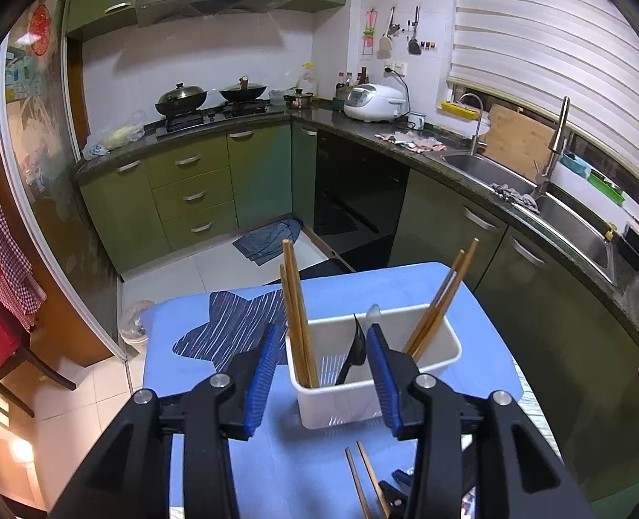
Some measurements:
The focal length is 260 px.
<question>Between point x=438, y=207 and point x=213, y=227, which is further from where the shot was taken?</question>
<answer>point x=213, y=227</answer>
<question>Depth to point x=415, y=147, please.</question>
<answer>894mm</answer>
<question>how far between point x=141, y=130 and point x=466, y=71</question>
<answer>1889mm</answer>
